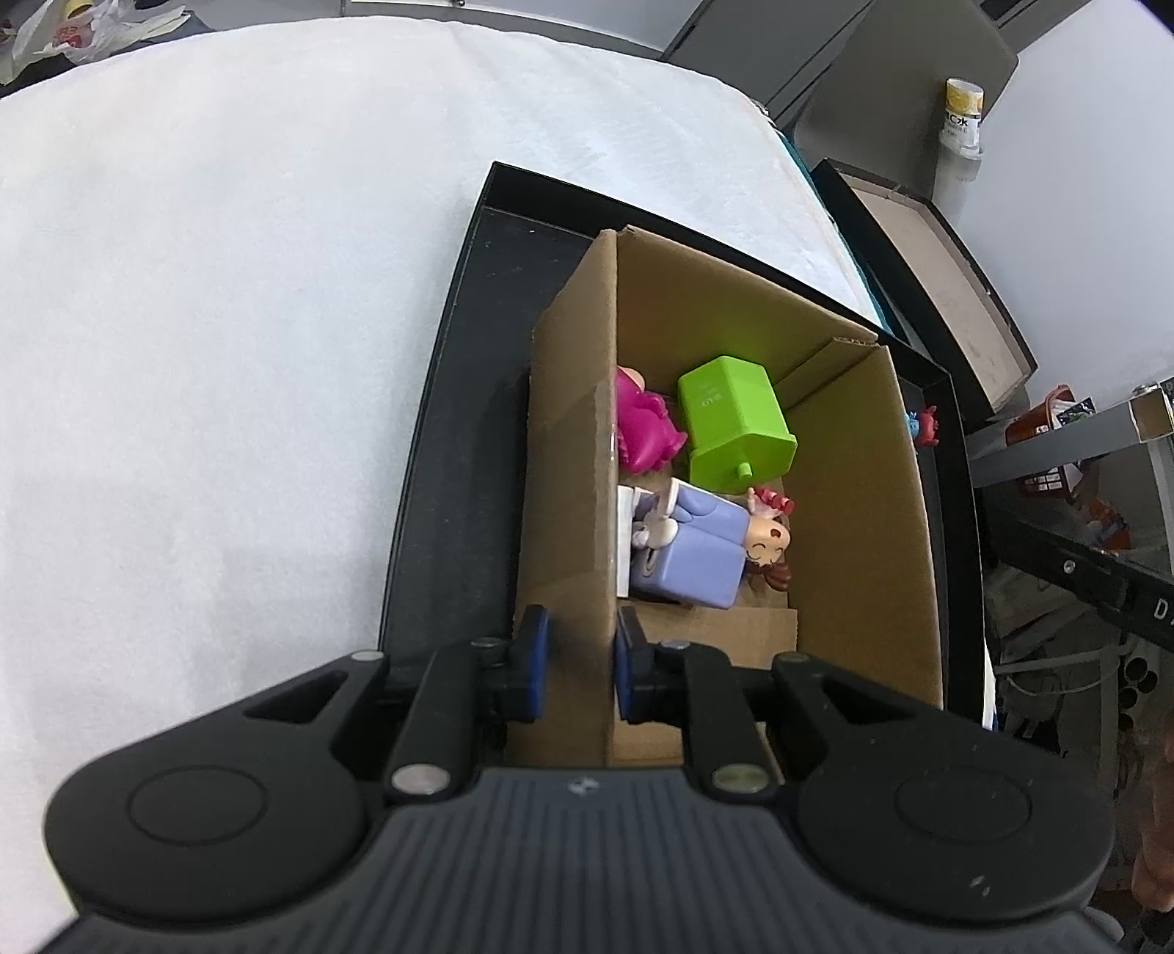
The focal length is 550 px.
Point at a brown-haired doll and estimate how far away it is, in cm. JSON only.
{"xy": [767, 547], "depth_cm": 25.1}
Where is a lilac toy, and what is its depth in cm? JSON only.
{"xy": [694, 551], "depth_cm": 21.7}
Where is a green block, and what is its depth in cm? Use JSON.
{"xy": [734, 434], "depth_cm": 24.0}
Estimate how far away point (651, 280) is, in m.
0.21
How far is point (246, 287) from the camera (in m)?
0.22
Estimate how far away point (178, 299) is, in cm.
20.6
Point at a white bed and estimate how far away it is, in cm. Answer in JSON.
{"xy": [219, 330], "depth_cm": 21.3}
